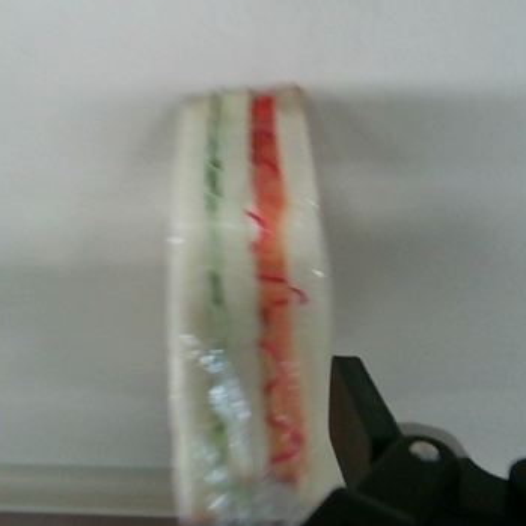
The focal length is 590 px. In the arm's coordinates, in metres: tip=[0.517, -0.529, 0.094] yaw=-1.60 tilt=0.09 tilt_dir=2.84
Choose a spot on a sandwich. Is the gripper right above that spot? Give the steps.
Sandwich: at (249, 321)
Going straight down, the gripper lands at: (170, 323)
Gap right in the image ≈ 0.025 m
Gap up in the image ≈ 0.002 m
Image right, in the arm's axes = (cos(yaw), sin(yaw)) = (cos(-1.60), sin(-1.60)) = (-0.029, -1.000)
Image up, in the arm's axes = (-sin(yaw), cos(yaw)) = (1.000, -0.029)
Move = gap right × image right + gap up × image up = 0.025 × (-0.029, -1.000) + 0.002 × (1.000, -0.029) = (0.001, -0.025) m
New position = tip + move = (0.517, -0.529) + (0.001, -0.025) = (0.518, -0.554) m
Length of the move = √(0.001² + (-0.025)²) = 0.025 m
Lined up (within 0.02 m)? 0.025 ≥ 0.02, so no
